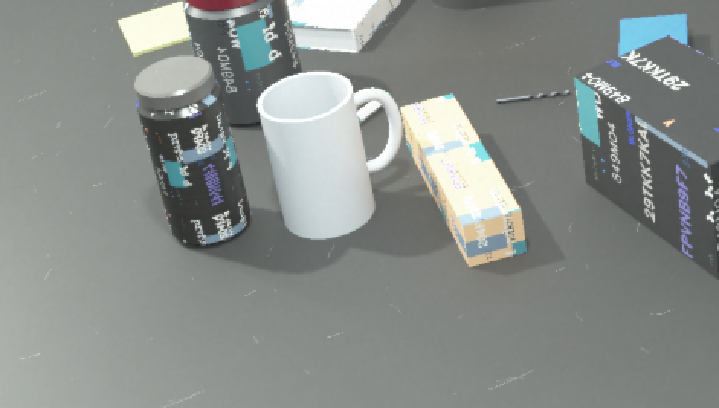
<question>If I'm looking through this camera, how far away is the tile near (154, 29)? Reply in plain English.</question>
<answer>Around 1.68 m.</answer>
<question>If I'm looking through this camera, how far away is the box near (698, 155)? Reply in plain English.</question>
<answer>Maybe 1.17 m.</answer>
<question>How far away from the viewer does point (327, 40) sit? Reply in plain English.</question>
<answer>Around 1.58 m.</answer>
<question>Estimate the camera's range to the mug near (322, 152). Reply in plain English.</question>
<answer>Estimated at 1.29 m.</answer>
<question>Looking at this photo, what's the depth of point (371, 202)? Reply in plain English.</question>
<answer>Close to 1.35 m.</answer>
